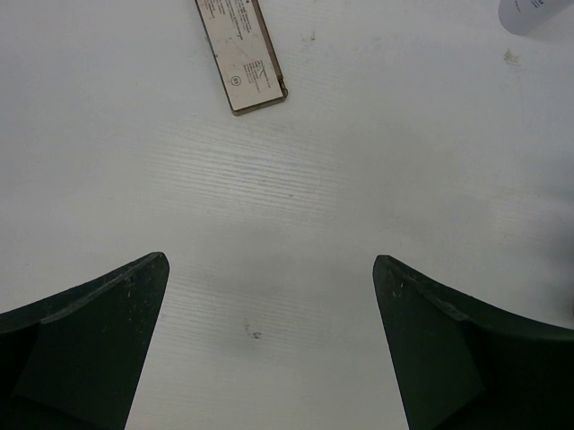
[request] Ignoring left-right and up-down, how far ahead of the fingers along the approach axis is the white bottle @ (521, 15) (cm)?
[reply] 25.9 centimeters
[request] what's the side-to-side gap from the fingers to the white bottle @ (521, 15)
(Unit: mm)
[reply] right 218 millimeters
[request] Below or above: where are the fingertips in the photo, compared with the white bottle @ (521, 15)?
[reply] below
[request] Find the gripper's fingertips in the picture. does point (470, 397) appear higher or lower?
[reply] lower
